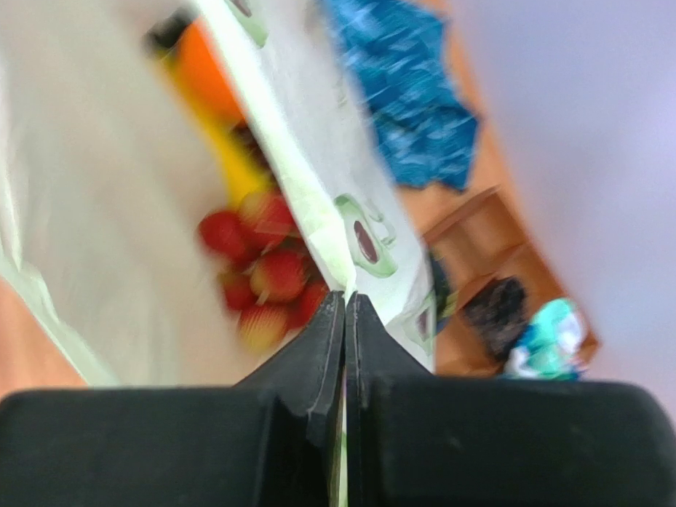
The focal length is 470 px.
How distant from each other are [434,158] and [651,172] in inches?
10.12

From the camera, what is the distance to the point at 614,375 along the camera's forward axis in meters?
0.622

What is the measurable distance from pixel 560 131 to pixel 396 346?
0.627 m

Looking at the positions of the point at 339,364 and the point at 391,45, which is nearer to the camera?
the point at 339,364

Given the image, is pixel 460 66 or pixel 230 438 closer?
pixel 230 438

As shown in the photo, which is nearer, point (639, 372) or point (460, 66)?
point (639, 372)

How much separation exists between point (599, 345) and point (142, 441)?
2.346 ft

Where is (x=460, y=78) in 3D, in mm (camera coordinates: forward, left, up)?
(726, -192, 273)

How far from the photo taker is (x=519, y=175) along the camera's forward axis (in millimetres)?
695

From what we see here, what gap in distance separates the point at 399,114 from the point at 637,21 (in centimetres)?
28.4

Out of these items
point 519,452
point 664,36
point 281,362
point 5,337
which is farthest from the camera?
point 664,36

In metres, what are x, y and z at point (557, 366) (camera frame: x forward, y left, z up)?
(0.541, -0.255, -0.132)

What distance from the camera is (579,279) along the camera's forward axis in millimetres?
640

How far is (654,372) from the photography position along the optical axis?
1.884 feet

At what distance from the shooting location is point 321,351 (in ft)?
0.307

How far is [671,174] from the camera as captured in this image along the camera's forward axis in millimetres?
516

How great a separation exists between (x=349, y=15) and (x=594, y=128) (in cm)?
35.3

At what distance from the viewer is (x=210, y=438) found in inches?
1.26

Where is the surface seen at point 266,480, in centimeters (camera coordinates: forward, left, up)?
(3.4, 0.5, -1.6)

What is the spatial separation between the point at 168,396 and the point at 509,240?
67.2cm

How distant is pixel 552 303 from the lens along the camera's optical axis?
594 mm

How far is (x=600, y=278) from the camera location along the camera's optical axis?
612mm

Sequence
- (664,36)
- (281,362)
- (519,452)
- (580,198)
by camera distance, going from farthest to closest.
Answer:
(580,198) → (664,36) → (281,362) → (519,452)
